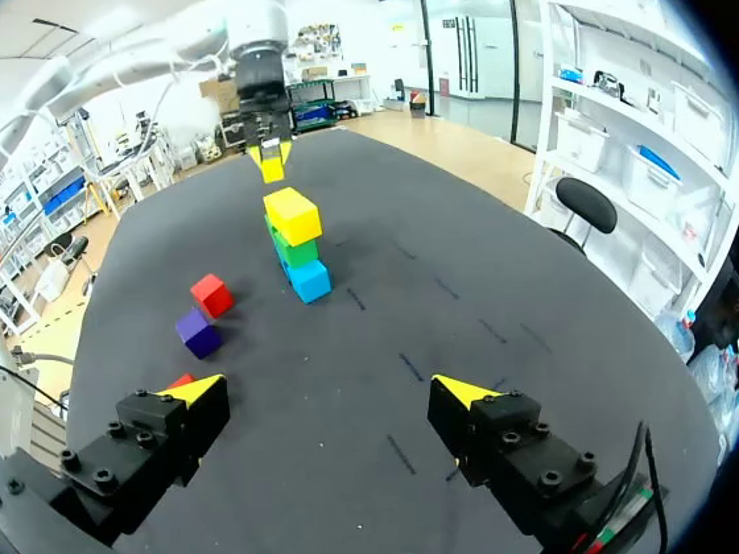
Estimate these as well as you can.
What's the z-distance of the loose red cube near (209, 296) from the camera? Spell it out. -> two hundred forty-two millimetres
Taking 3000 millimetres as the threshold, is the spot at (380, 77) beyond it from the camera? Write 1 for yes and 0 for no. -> 1
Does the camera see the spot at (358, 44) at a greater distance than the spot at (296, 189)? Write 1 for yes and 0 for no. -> 1
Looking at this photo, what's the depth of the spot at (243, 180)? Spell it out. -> five hundred nineteen millimetres
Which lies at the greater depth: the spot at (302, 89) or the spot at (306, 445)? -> the spot at (302, 89)
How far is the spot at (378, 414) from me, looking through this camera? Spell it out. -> one hundred eighty-eight millimetres
